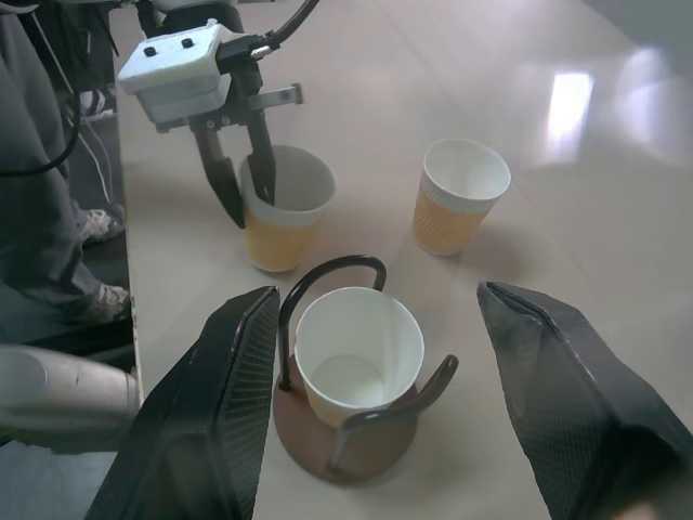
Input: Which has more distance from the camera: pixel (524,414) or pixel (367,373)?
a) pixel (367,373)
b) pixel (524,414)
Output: a
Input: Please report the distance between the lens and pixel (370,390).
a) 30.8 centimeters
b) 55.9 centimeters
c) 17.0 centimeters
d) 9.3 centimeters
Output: a
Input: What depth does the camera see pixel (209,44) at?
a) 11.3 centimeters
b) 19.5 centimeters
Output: b
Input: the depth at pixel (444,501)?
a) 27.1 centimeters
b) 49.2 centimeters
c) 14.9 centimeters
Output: a
